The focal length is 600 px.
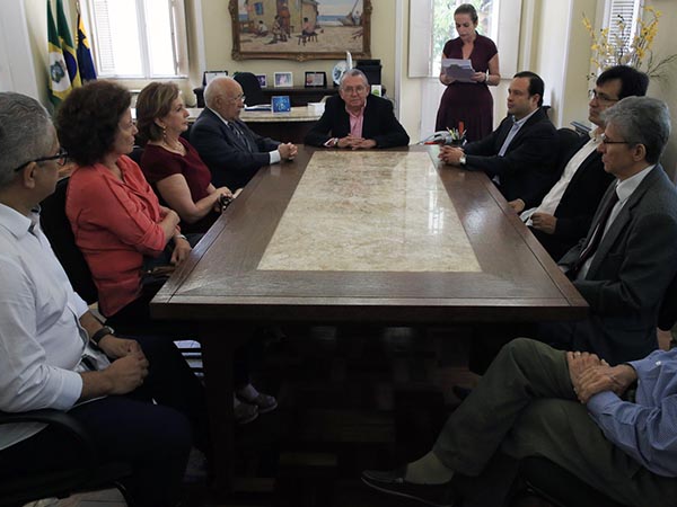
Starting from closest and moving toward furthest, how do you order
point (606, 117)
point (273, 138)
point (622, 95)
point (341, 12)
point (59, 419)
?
point (59, 419)
point (606, 117)
point (622, 95)
point (273, 138)
point (341, 12)

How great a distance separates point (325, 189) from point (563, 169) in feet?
3.72

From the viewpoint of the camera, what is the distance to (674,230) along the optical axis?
162 centimetres

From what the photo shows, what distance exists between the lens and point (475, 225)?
2.02 m

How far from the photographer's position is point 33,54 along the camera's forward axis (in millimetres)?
6319

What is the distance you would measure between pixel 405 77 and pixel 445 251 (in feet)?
17.6

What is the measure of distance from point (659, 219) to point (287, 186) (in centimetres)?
150

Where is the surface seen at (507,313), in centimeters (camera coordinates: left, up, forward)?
(-40, -14, 141)

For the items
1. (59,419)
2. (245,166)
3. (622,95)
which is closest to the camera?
(59,419)

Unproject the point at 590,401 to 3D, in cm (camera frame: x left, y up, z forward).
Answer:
(-57, -34, 134)

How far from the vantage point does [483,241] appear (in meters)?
1.85

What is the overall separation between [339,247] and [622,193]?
0.91 m

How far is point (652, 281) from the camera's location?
164 centimetres

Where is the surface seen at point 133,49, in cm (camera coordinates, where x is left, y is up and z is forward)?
(234, 235, 703)

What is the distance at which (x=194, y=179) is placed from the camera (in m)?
2.63

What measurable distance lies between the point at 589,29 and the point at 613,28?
170 mm

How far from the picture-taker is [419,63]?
661 cm

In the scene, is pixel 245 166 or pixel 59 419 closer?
pixel 59 419

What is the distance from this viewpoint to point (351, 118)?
3698mm

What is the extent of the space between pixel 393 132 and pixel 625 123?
6.48 feet

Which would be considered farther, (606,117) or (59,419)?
(606,117)

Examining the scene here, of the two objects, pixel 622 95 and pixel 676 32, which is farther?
pixel 676 32

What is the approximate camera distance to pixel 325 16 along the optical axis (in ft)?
22.0
